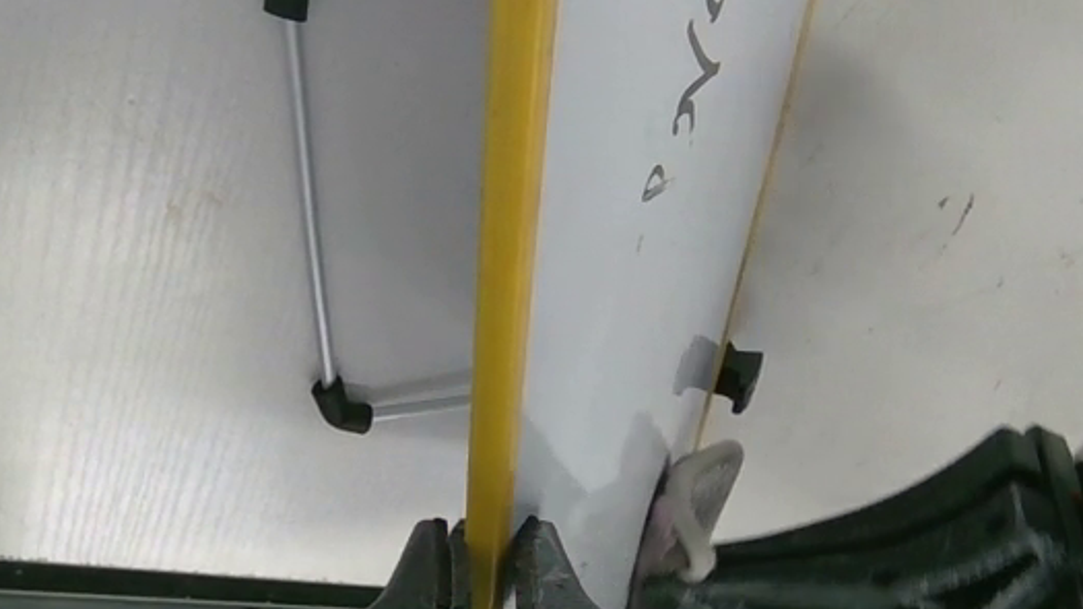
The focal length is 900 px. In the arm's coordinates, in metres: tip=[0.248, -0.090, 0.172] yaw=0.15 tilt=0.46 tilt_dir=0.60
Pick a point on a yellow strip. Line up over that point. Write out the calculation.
Yellow strip: pixel (518, 151)
Where the gripper would land: (292, 186)
Gap right in the picture ≈ -0.008 m (as if seen from straight overhead; perspective puts the point's pixel right of the landing spot)
Gap up in the picture ≈ 0.076 m
Picture right, in the arm's axes = (cos(yaw), sin(yaw)) = (cos(0.15), sin(0.15)) = (0.989, 0.149)
Picture up, in the arm's axes = (-sin(yaw), cos(yaw)) = (-0.149, 0.989)
Move = gap right × picture right + gap up × picture up = -0.008 × (0.989, 0.149) + 0.076 × (-0.149, 0.989) = (-0.019, 0.074) m
New position = tip + move = (0.248, -0.090) + (-0.019, 0.074) = (0.229, -0.016) m
Distance to move = √((-0.019)² + 0.074²) = 0.076 m
Lined up before the move (within 0.02 m)? 0.076 ≥ 0.02, so no
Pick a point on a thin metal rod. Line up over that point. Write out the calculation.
Thin metal rod: pixel (293, 29)
Where the gripper would land: (292, 186)
Gap right in the picture ≈ 0.006 m
Gap up in the picture ≈ 0.043 m
Picture right, in the arm's axes = (cos(yaw), sin(yaw)) = (cos(0.15), sin(0.15)) = (0.989, 0.149)
Picture up, in the arm's axes = (-sin(yaw), cos(yaw)) = (-0.149, 0.989)
Move = gap right × picture right + gap up × picture up = 0.006 × (0.989, 0.149) + 0.043 × (-0.149, 0.989) = (0.000, 0.043) m
New position = tip + move = (0.248, -0.090) + (0.000, 0.043) = (0.248, -0.047) m
Distance to move = √(0.000² + 0.043²) = 0.043 m
Lined up before the move (within 0.02 m)? 0.043 ≥ 0.02, so no
